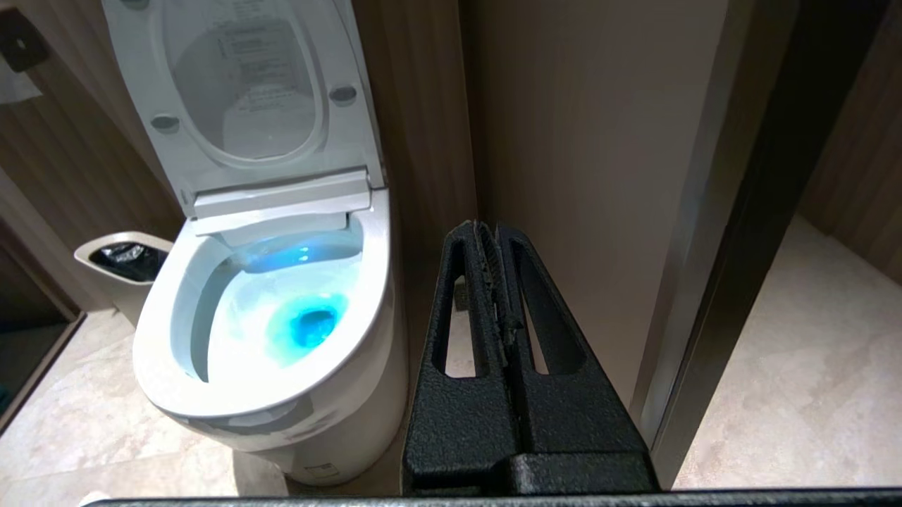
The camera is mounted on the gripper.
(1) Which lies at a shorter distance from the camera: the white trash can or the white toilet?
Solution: The white toilet.
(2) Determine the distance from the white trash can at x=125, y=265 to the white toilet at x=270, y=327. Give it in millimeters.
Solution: 458 millimetres.
